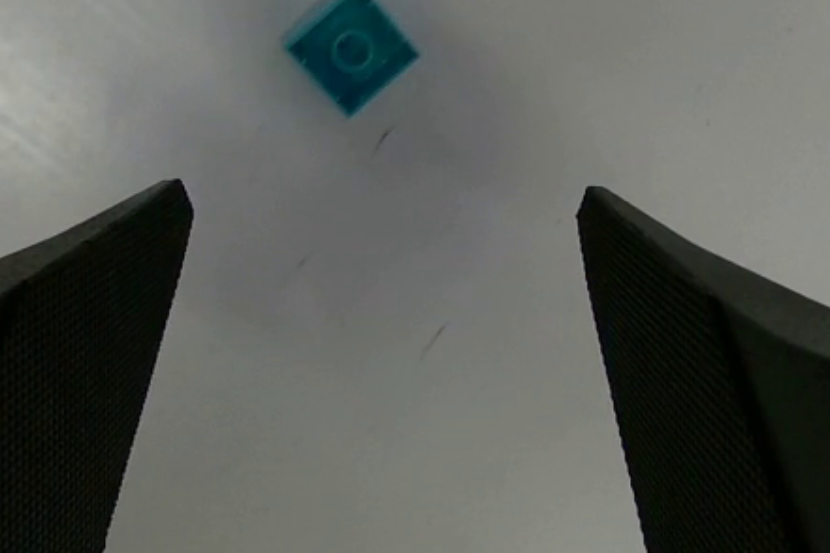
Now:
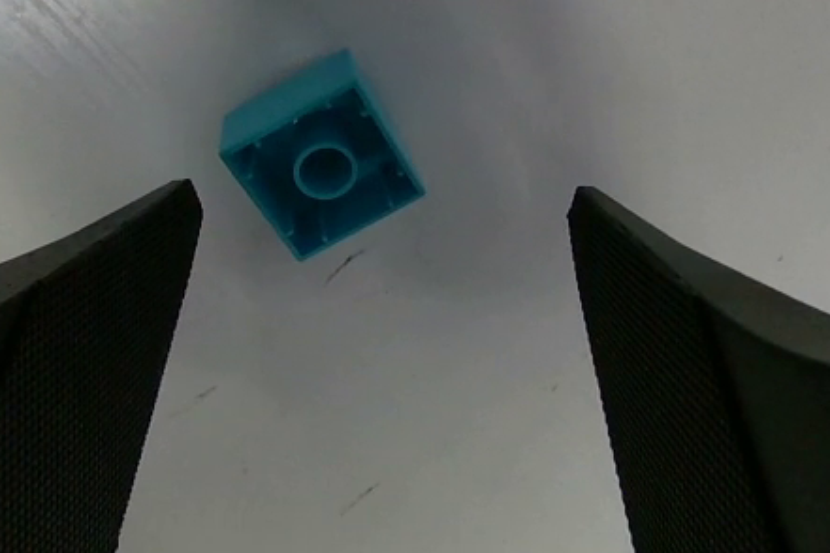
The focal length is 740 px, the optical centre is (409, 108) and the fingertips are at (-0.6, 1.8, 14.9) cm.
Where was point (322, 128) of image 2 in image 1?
[345, 21]
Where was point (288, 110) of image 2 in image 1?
[320, 17]
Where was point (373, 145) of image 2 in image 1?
[382, 30]
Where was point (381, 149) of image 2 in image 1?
[386, 31]
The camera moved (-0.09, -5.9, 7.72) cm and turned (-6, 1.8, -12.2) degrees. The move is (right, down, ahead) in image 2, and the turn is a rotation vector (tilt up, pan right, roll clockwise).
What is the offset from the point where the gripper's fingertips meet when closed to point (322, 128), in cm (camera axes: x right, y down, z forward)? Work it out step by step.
Same point in image 1: (345, 21)
Lens distortion: small
With the camera's turn undone = (345, 21) rotated by (6, -1.8, 12.2) degrees = (349, -73)
Shift in y = -73 − 128 = -201 px
Pixels from centre = -73 − 108 = -181 px
Depth = (focal length × move down − pixels from centre × move ahead) ÷ shift = (740 × (-5.9) − (-181) × 7.72) ÷ (-201) = (-4366 − (-1397.32)) ÷ (-201) = -2968.68 ÷ (-201) = 14.8 cm
Right of the camera = (x − centre x) × depth ÷ focal length = (322 − 409) × 14.8 ÷ 740 = -1.7 cm
Down from the camera = (y − centre y) × depth ÷ focal length = (128 − 108) × 14.8 ÷ 740 = 0.4 cm
Offset = (right, down, depth) − fingertips = (-1.7, 0.4, 14.8) − (-0.6, 1.8, 14.9) = (-1.1, -1.4, -0.1) cm
Would closing now pinch that exact spot? maybe
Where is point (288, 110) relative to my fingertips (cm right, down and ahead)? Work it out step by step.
Same point in image 1: (320, 17)
Lens distortion: small
With the camera's turn undone = (320, 17) rotated by (6, -1.8, 12.2) degrees = (325, -83)
Shift in y = -83 − 110 = -193 px
Pixels from centre = -83 − 108 = -191 px
Depth = (focal length × move down − pixels from centre × move ahead) ÷ shift = (740 × (-5.9) − (-191) × 7.72) ÷ (-193) = (-4366 − (-1474.52)) ÷ (-193) = -2891.48 ÷ (-193) = 15.0 cm
Right of the camera = (x − centre x) × depth ÷ focal length = (288 − 409) × 15.0 ÷ 740 = -2.5 cm
Down from the camera = (y − centre y) × depth ÷ focal length = (110 − 108) × 15.0 ÷ 740 = 0.0 cm
Offset = (right, down, depth) − fingertips = (-2.5, 0.0, 15.0) − (-0.6, 1.8, 14.9) = (-1.9, -1.8, 0.1) cm
Would closing now pinch that exact spot? maybe
